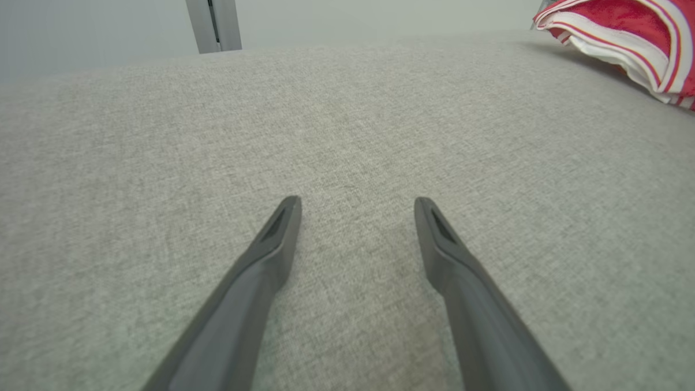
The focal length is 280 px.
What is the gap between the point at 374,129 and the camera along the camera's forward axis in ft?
0.50

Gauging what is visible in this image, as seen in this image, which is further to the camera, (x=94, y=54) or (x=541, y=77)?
(x=94, y=54)

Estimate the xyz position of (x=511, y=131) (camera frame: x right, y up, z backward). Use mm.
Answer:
(98, 39, -164)

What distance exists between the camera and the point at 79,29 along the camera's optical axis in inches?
15.11

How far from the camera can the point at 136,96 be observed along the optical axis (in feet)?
0.55

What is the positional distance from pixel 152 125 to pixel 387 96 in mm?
137

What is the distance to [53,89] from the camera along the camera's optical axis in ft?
0.56

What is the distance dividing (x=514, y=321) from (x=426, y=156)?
0.09m

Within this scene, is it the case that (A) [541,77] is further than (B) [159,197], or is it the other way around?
(A) [541,77]

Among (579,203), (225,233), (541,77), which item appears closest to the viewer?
(225,233)

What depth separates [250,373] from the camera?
66 mm

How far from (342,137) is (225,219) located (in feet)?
0.23

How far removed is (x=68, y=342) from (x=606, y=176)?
232 millimetres

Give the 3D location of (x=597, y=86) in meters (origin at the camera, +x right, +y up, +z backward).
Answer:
(0.228, 0.099, -0.241)

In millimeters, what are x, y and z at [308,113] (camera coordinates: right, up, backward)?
(-22, 48, -160)

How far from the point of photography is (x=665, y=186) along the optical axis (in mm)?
145

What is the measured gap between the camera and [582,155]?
15.5 centimetres

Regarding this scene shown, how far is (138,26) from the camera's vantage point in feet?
1.37

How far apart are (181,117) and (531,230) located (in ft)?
0.58

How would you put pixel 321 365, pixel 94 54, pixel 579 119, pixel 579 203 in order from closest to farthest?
pixel 321 365, pixel 579 203, pixel 579 119, pixel 94 54

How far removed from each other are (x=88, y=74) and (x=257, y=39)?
0.38m

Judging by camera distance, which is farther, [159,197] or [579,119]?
[579,119]

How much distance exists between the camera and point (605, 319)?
0.09m
